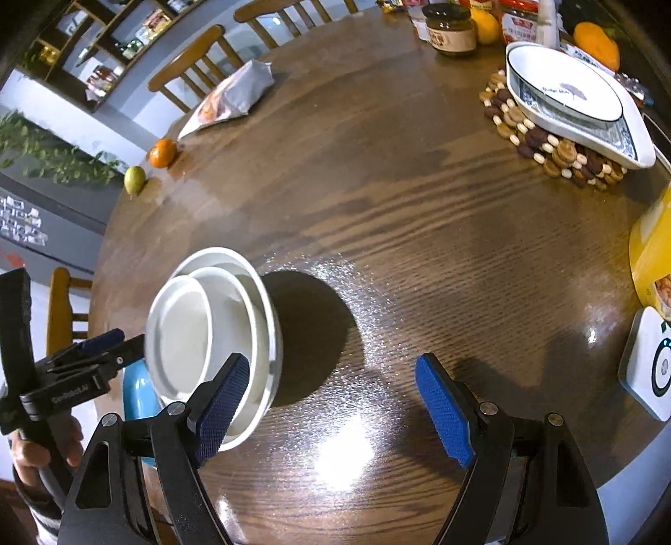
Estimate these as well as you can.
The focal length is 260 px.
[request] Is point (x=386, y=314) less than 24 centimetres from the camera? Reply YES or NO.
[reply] YES.
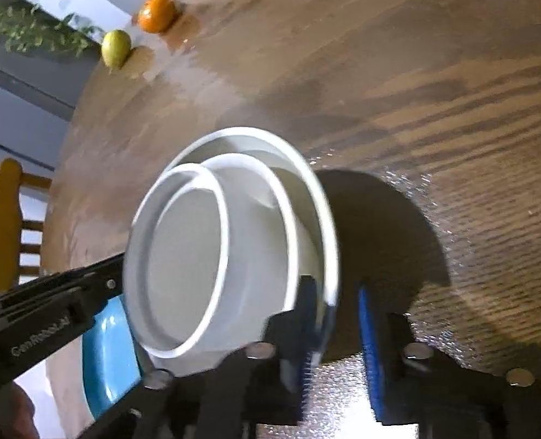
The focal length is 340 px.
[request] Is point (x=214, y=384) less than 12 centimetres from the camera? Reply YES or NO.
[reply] YES.
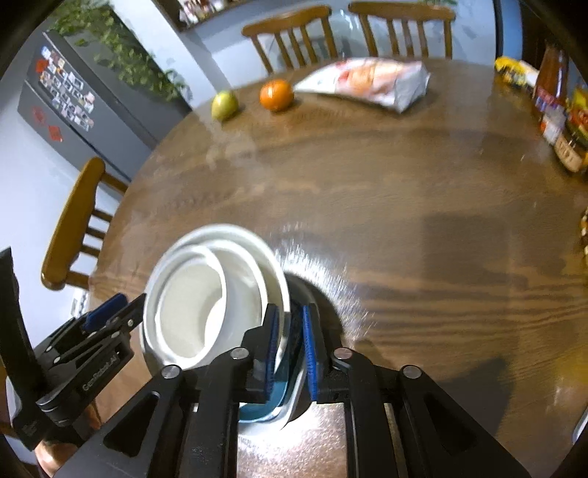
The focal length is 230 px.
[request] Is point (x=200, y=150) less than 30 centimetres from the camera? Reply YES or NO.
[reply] NO.
